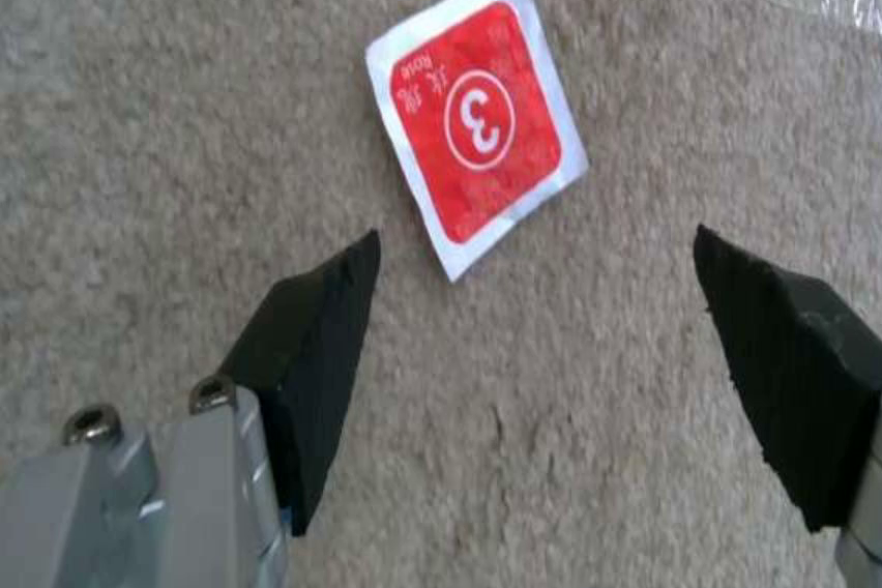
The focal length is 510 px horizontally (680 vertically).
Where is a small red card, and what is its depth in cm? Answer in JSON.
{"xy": [467, 91], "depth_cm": 15.3}
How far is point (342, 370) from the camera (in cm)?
10.7
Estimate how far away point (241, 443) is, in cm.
7.5
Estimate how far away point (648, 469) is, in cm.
19.1
